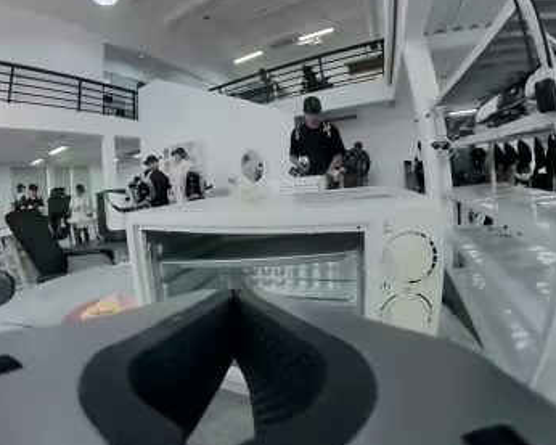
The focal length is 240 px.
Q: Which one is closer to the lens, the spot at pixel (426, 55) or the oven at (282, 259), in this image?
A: the oven at (282, 259)
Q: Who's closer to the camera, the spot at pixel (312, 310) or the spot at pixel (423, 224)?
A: the spot at pixel (312, 310)
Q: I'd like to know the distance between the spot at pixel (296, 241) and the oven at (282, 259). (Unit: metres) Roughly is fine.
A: around 0.03 m
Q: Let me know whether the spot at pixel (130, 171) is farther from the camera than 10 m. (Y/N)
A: N
